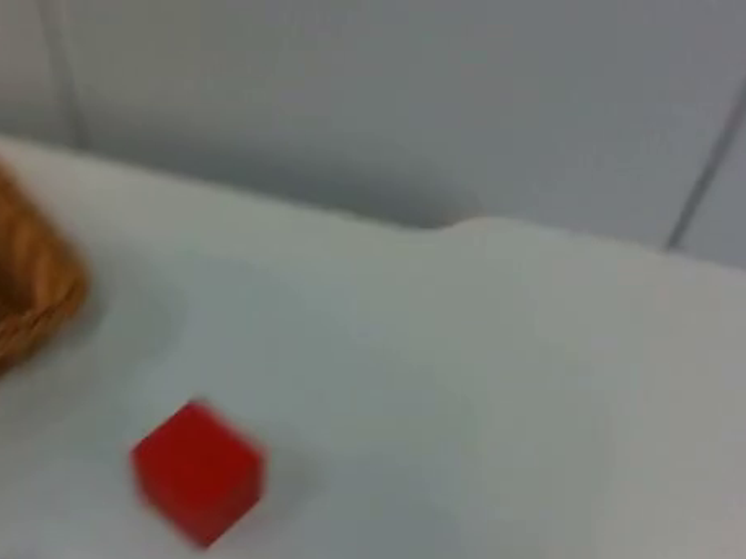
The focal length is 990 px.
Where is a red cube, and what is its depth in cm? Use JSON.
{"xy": [201, 471], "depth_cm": 48.2}
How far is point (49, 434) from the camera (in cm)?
54.9
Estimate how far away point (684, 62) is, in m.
0.524
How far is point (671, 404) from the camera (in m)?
0.576
